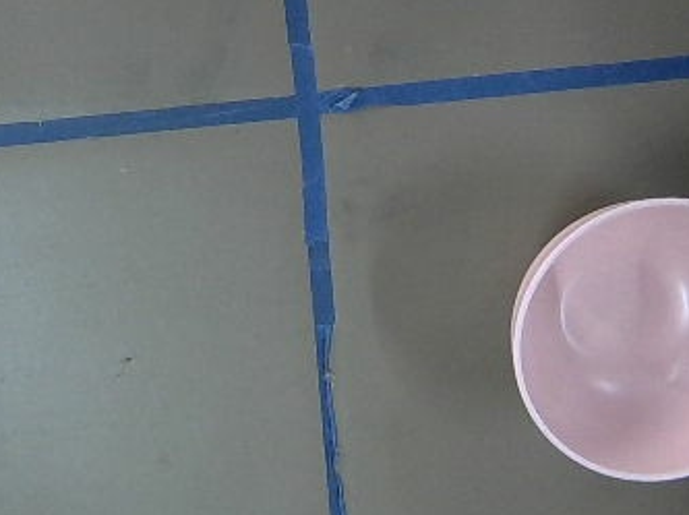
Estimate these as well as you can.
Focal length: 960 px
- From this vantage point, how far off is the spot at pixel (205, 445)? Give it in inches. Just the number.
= 17.5
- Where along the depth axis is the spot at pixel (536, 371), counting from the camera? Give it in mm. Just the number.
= 420
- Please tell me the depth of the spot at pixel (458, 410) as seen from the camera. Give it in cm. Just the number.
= 45.1
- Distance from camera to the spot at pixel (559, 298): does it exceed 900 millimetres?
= no
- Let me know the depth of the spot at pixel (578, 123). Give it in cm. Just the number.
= 42.7
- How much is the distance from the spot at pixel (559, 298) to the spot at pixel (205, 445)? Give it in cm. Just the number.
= 17.5
